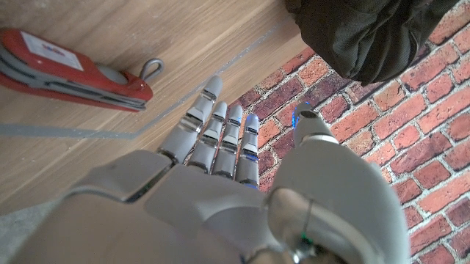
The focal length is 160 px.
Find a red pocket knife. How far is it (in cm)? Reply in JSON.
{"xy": [73, 70], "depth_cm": 11.8}
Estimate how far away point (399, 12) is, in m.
0.184
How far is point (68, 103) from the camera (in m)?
0.171
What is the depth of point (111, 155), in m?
0.334
